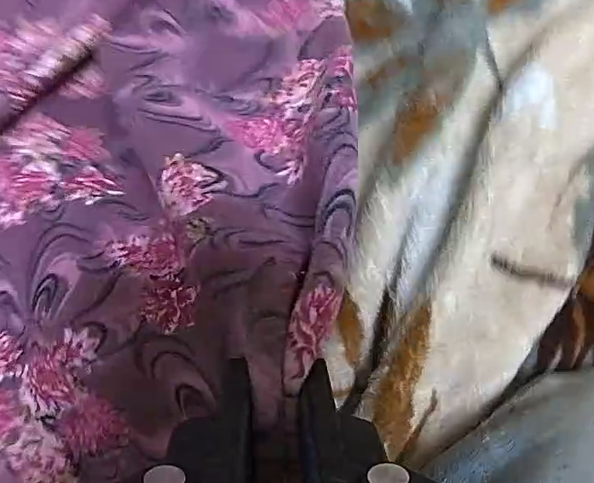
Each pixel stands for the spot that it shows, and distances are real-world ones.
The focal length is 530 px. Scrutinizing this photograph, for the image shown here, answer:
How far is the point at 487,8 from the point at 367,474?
196mm

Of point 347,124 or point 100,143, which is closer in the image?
point 347,124

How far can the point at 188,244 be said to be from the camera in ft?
0.545

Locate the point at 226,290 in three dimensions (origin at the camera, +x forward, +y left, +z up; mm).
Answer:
(157, 21, -15)

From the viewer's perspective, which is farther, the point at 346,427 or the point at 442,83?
the point at 442,83

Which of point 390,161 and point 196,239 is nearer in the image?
point 196,239

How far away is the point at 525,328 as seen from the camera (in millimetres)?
174

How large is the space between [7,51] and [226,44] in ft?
0.367

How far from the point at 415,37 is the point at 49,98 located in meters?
0.164

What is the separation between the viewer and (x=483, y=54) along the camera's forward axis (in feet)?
0.643

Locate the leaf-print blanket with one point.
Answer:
(562, 117)

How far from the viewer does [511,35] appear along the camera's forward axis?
0.652ft

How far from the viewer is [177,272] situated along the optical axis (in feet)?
0.545

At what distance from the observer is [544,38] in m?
0.197

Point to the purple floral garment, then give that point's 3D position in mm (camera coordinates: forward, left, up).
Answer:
[59,185], at (191, 93, 22)

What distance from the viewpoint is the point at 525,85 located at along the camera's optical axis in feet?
0.607

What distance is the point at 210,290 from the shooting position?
0.523 feet

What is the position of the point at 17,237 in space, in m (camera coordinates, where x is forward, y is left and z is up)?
(0.187, 0.110, 0.002)
